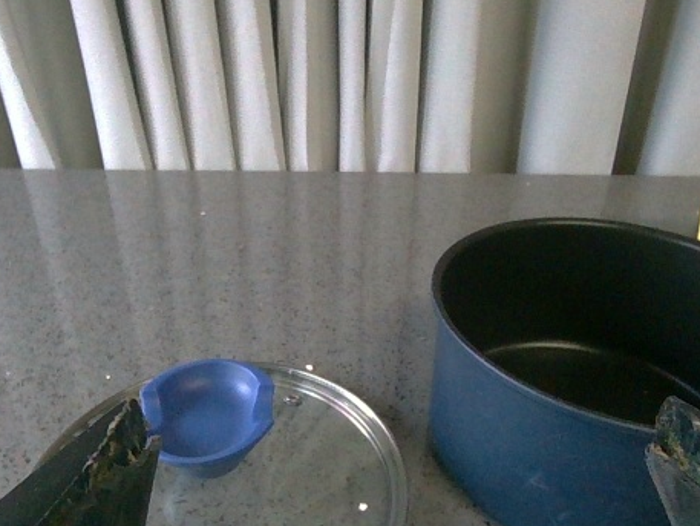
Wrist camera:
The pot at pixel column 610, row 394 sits 342 mm from the camera.
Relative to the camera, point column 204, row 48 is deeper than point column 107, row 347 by 211 mm.
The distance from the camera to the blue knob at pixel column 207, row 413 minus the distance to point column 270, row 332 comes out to -136 mm.
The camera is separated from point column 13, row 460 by 293 mm.
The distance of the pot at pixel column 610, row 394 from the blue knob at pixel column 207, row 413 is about 222 mm.
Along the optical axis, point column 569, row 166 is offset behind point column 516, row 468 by 433 mm.
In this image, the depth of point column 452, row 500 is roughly 276 mm.
